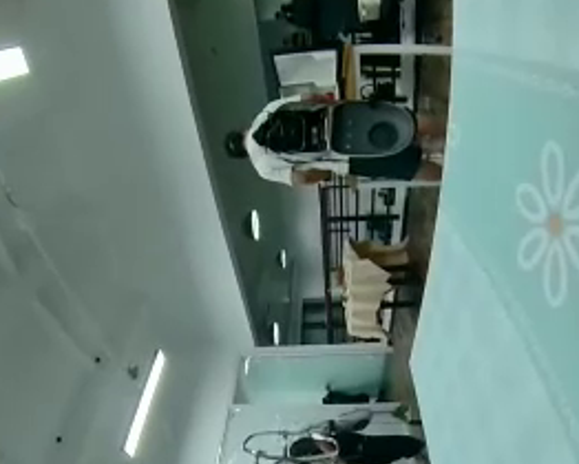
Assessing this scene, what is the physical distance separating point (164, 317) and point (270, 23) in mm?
4459

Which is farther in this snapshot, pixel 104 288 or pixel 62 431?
pixel 104 288

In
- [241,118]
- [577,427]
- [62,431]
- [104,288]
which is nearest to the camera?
[577,427]

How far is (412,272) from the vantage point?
10.887 ft

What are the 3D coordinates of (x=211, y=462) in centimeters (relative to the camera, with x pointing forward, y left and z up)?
(336.0, 98.4, -278.9)

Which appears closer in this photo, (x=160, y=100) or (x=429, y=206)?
(x=429, y=206)

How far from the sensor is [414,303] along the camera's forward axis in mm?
3239

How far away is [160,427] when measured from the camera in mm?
3645

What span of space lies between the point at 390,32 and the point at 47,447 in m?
4.82

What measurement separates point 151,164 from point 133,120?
50.2 cm

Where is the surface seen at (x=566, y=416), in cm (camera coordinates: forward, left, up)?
(22.9, -26.8, -15.6)

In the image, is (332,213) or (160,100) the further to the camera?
(332,213)

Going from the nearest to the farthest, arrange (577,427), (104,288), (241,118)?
(577,427) → (104,288) → (241,118)

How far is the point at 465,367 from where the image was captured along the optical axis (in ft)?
1.59

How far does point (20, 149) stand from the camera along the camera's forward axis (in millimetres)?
2660

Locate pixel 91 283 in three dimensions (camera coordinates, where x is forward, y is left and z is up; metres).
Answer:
(3.494, 2.291, -0.511)

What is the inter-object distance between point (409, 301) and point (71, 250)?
12.031 ft

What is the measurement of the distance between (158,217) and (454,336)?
381.3 cm

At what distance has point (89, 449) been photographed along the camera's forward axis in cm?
274.8

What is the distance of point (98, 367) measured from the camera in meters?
3.39

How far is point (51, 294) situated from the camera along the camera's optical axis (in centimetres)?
296.6

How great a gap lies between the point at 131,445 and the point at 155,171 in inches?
113.96

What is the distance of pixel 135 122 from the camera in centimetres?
335.8
